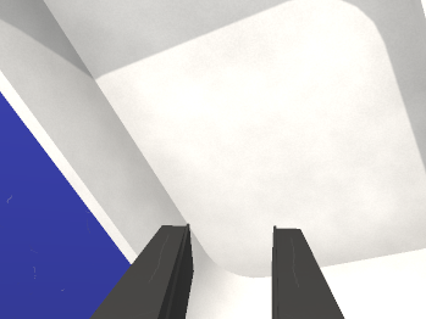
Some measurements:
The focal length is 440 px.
Give me the depth of the tray near column 233, row 59. In centimeters, please. Leave out the unit.
19

distance from camera to the surface at column 218, row 214, in centimeters? Leave out the unit.
25

I'm checking: the surface at column 244, row 28 further than 45 centimeters from the camera?
No

